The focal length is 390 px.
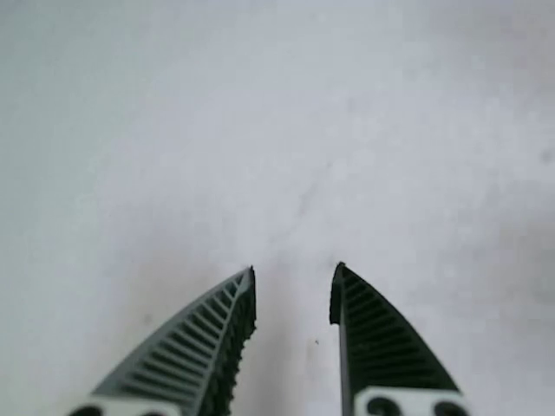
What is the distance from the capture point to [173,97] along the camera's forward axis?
0.251m

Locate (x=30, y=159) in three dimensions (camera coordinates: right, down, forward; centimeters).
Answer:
(-16.6, -3.3, 26.5)

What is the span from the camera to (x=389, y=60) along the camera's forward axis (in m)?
0.212

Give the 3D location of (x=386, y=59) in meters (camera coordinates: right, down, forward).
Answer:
(0.059, -0.081, 0.213)

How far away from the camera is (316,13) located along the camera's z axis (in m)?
0.245

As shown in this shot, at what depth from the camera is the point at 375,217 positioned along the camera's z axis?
17.6cm

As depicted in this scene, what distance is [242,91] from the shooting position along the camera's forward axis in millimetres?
235

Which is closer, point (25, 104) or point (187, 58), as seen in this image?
point (187, 58)

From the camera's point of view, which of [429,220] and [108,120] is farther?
[108,120]

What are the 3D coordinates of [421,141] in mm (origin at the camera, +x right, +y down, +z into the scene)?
(68, -32, 186)

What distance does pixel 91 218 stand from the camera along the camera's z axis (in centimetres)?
22.6

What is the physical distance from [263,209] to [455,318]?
9.7cm

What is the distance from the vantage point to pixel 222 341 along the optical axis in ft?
0.315

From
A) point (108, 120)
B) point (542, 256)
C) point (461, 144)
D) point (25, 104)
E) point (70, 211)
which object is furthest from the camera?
point (25, 104)

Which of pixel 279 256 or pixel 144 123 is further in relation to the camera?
pixel 144 123

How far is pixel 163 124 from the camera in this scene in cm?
24.3

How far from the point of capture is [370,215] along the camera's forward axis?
177 mm

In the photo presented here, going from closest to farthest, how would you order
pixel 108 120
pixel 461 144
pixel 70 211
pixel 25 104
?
pixel 461 144
pixel 70 211
pixel 108 120
pixel 25 104

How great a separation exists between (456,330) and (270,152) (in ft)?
0.395

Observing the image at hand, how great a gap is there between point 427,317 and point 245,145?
12.6cm

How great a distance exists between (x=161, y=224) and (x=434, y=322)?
14.1cm

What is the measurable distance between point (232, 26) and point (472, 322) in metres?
0.227

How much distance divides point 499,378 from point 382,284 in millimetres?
51
